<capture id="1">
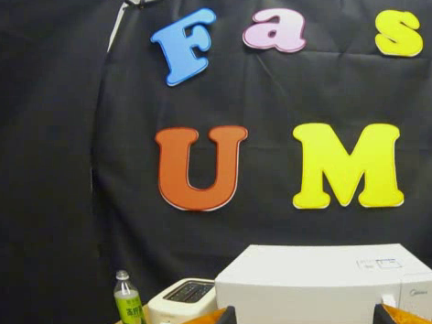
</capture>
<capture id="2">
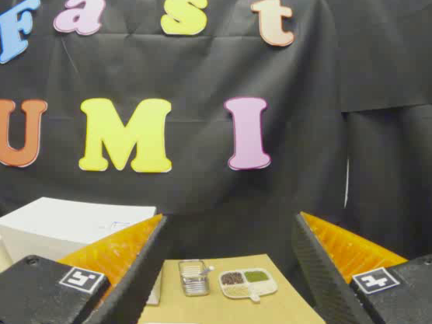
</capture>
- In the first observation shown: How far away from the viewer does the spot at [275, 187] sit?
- 33.1 inches.
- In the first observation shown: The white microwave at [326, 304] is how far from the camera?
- 15.8 inches.
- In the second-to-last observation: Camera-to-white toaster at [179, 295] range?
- 22.3 inches.
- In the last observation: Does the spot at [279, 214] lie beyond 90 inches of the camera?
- No.
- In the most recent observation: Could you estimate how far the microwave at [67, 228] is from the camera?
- 22.7 inches.
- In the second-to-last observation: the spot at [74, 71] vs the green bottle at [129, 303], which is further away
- The spot at [74, 71].
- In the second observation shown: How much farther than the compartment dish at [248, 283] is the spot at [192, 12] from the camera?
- 5.3 inches.
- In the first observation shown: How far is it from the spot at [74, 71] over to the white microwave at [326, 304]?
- 41.6 inches.
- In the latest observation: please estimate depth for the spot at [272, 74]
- 35.7 inches.
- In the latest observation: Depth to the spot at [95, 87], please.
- 33.5 inches.
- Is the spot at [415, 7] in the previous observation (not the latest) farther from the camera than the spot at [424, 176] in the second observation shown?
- Yes.
